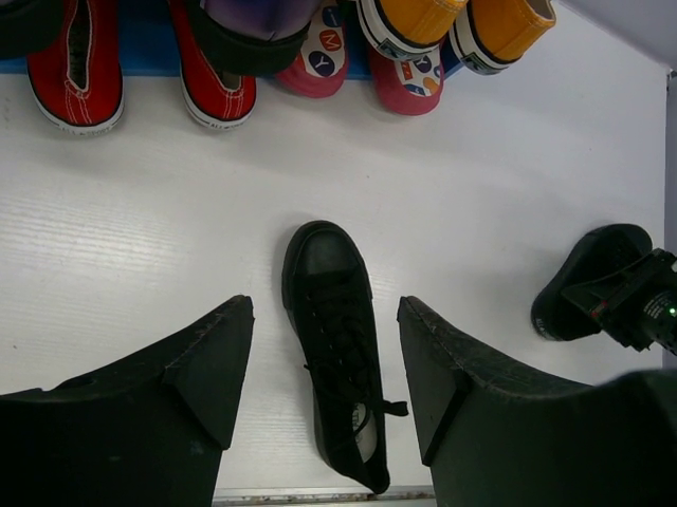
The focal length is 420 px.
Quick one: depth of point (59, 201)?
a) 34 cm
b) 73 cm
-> a)
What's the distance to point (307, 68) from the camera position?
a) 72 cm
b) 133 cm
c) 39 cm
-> c)
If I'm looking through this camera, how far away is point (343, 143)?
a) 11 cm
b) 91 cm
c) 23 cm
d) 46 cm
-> d)
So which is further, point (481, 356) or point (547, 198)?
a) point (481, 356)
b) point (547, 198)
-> b)
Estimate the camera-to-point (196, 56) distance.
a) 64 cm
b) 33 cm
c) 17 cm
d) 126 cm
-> b)
